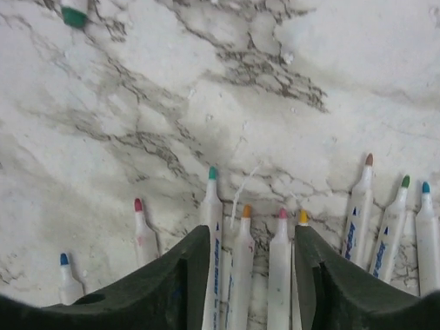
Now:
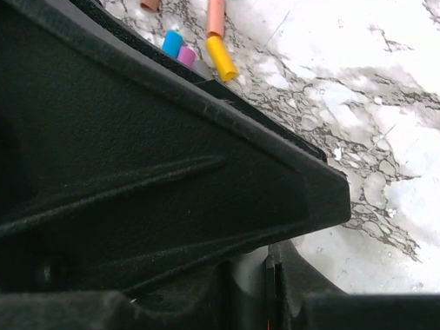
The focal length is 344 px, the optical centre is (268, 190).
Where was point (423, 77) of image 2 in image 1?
out of view
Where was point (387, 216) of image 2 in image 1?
[283, 63]
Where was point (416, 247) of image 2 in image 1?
[322, 96]
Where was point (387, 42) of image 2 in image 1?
out of view
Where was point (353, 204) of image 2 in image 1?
[241, 55]
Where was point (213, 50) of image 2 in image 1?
out of view
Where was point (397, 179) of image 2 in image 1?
[289, 16]
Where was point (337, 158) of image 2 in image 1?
[214, 1]
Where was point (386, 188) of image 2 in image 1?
[277, 30]
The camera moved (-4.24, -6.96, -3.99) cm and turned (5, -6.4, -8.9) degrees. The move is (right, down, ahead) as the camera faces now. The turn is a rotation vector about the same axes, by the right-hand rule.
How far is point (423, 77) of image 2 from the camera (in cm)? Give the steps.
In image 1: out of view, so can't triangulate
Estimated depth ≈ 23.8 cm
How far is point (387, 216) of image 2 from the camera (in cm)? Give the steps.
In image 1: (283, 63)
Lens distortion: small
Corrected for the turn = (283, 63) rotated by (-5, 6.4, 8.9) degrees = (338, 101)
Shift in y = 101 - 216 = -115 px
Pixels from centre = 101 - 190 = -89 px
Depth = (focal length · move down - pixels from centre · move ahead) / shift = (344 · (-6.96) - (-89) · (-3.99)) / (-115) = (-2394.24 - 355.11) / (-115) = -2749.35 / (-115) = 23.9 cm
